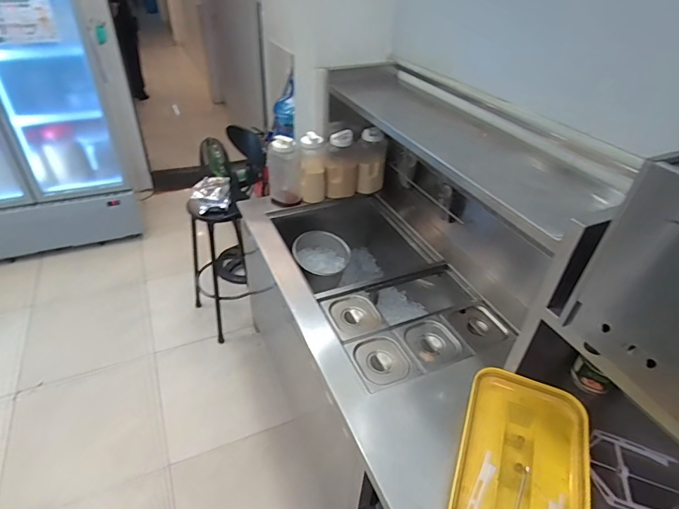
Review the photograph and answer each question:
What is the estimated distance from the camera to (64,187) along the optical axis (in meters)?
2.407

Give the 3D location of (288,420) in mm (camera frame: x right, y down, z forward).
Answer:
(-222, 715, 1775)

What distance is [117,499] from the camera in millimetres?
1536

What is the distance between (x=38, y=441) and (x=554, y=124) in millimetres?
2174

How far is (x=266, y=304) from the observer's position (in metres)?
2.141

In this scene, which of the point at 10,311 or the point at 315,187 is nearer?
the point at 315,187

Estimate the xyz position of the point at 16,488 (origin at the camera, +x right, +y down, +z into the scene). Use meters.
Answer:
(-1.211, 0.878, 1.497)

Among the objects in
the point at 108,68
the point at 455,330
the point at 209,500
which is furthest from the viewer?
the point at 108,68

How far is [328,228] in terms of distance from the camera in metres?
1.825

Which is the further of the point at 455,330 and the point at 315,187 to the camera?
the point at 315,187

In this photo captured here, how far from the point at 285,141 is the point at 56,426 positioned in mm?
1526

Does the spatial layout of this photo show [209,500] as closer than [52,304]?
Yes

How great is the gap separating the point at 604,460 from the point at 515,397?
20.8 cm

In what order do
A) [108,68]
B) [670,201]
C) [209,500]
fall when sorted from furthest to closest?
[108,68] → [209,500] → [670,201]

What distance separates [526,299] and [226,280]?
1729 millimetres

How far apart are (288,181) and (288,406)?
3.152 feet

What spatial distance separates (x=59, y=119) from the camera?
2.186 meters

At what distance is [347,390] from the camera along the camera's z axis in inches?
40.16

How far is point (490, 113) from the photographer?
129.9 centimetres

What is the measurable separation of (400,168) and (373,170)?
0.396 ft

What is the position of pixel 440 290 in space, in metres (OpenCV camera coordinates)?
(0.410, 0.148, 1.709)

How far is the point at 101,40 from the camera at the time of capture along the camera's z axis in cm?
225.3

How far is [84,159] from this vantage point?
2.402 meters
